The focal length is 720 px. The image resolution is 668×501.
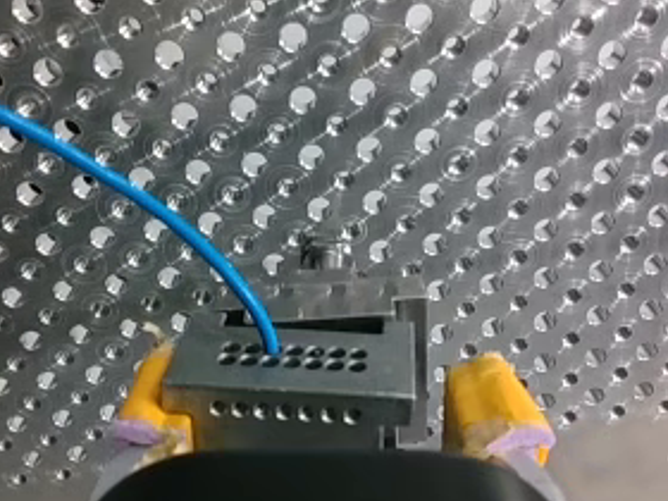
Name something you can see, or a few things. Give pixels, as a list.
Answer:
- blue cable (51,141)
- grey connector block (294,375)

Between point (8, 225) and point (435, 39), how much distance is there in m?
0.159

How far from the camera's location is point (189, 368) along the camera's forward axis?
12.7cm

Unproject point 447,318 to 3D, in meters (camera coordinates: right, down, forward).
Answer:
(0.043, 0.026, 0.272)

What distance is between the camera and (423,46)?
227 mm

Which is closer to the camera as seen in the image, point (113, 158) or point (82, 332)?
point (113, 158)

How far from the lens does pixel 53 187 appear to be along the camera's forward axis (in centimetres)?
24.6

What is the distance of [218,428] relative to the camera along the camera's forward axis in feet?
0.418

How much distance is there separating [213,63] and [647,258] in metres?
0.167

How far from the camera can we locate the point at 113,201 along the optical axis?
0.250 meters

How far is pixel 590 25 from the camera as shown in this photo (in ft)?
0.738

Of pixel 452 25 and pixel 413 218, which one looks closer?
pixel 452 25

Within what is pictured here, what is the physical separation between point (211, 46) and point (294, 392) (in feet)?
0.457

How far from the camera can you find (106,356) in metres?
0.279

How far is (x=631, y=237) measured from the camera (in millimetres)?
259

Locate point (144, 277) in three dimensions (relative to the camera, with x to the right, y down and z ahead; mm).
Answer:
(-70, 10, 263)

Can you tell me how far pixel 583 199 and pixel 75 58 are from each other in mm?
175

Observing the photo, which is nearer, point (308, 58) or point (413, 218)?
point (308, 58)
